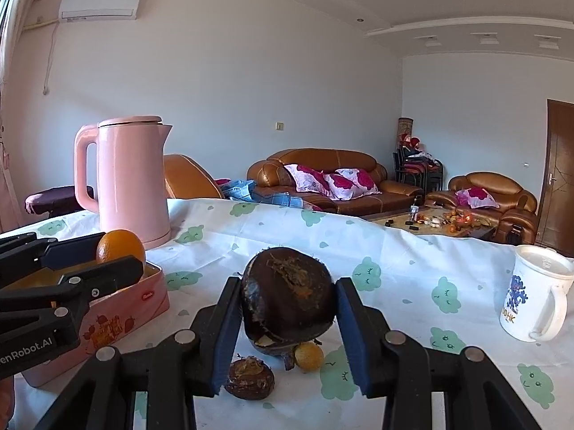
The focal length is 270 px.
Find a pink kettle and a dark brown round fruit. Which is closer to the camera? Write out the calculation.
Pink kettle: pixel (132, 201), depth ~ 40.6 cm
Dark brown round fruit: pixel (288, 290), depth ~ 10.3 cm
Comparison: 10.3 < 40.6
Answer: dark brown round fruit
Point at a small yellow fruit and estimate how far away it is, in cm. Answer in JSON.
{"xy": [307, 354], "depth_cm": 20.8}
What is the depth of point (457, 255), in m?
0.35
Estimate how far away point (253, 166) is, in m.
2.85
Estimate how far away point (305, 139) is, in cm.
325.2
